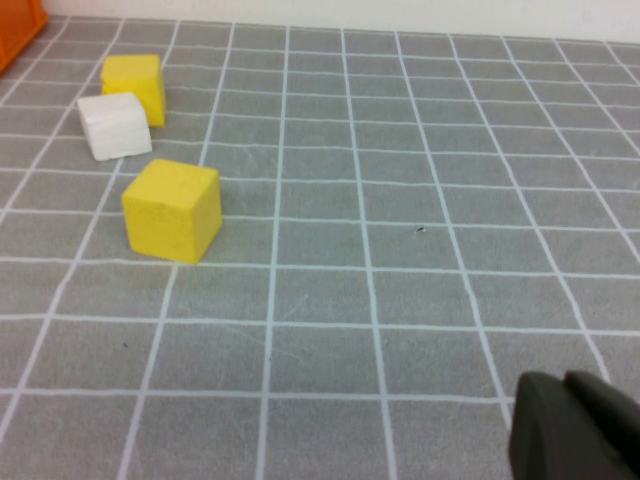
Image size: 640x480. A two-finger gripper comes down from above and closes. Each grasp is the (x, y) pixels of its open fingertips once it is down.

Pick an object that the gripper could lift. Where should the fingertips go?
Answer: [[48, 128], [184, 143]]

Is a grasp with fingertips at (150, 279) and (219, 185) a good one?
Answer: Yes

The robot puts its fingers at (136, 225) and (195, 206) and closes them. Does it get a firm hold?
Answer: No

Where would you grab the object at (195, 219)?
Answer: [[88, 236], [253, 203]]

